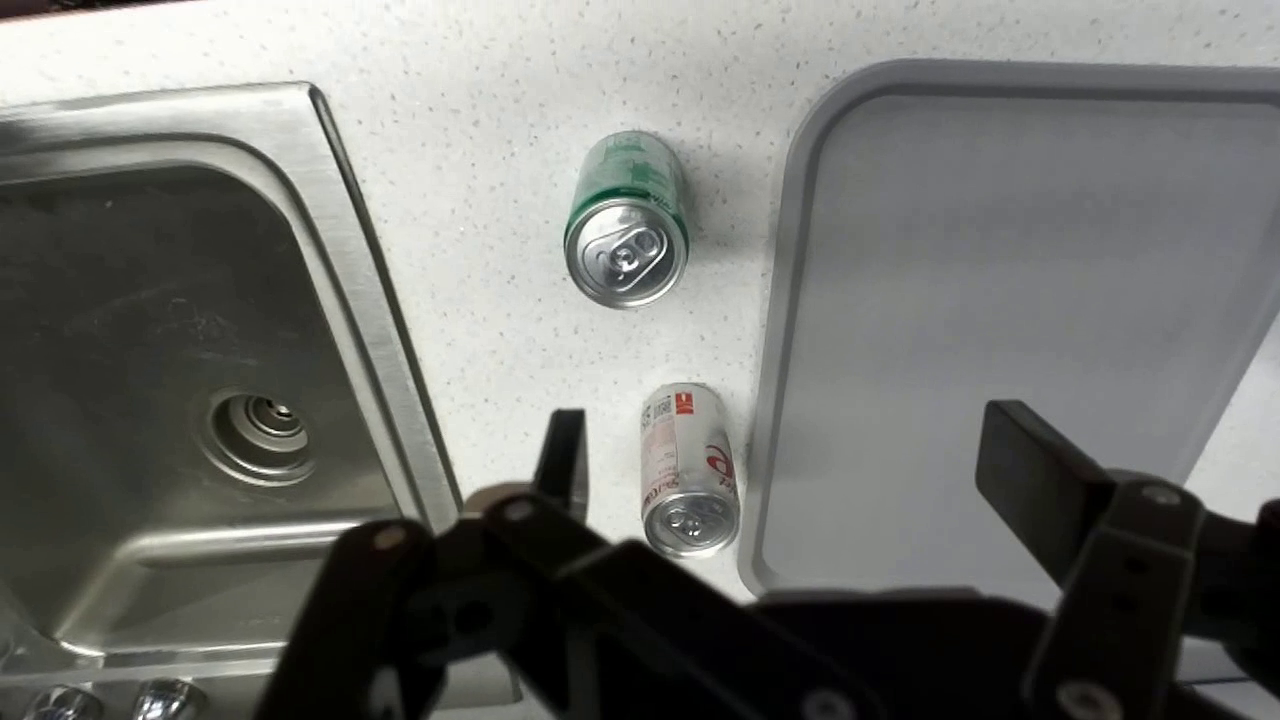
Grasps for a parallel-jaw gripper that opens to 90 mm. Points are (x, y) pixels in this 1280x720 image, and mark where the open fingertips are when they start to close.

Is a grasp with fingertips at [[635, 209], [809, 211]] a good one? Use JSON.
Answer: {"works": false, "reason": "finger_hits_object"}

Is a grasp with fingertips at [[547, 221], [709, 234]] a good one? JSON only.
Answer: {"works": true}

